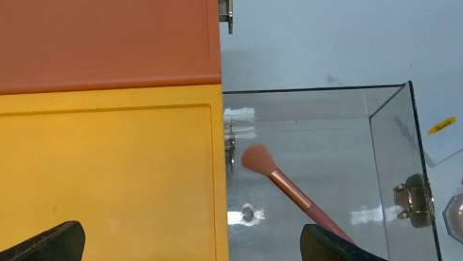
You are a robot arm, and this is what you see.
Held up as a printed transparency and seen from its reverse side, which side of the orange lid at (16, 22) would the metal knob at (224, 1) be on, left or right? Left
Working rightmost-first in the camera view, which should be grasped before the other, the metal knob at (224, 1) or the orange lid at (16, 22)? The metal knob
